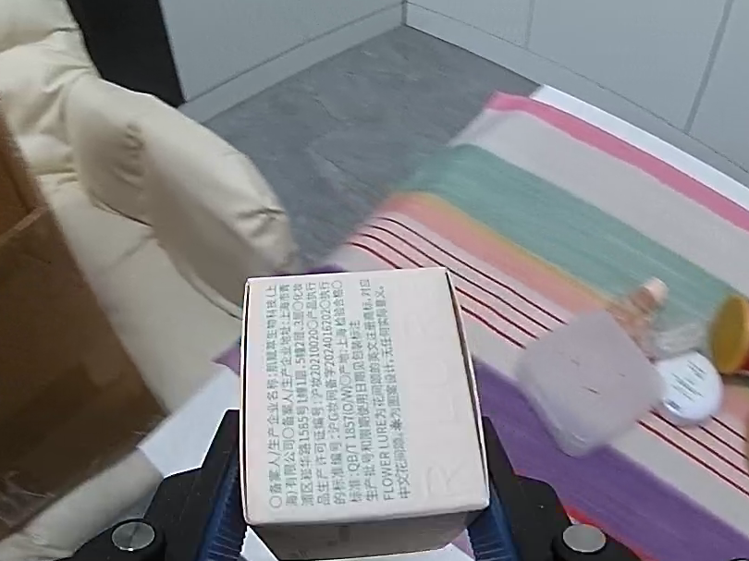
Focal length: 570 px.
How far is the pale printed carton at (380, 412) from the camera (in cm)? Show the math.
Physical size ≈ 4.2 cm
Endpoints: (240, 424), (478, 404)
Size in the image = √((478 − 240)² + (424 − 404)²) = 239 px
Distance = focal length × physical size / size in the image = 570 × 4.2 / 239 = 10.0 cm
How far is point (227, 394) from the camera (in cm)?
36.9
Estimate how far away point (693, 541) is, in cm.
28.3
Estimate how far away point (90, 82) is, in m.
0.521
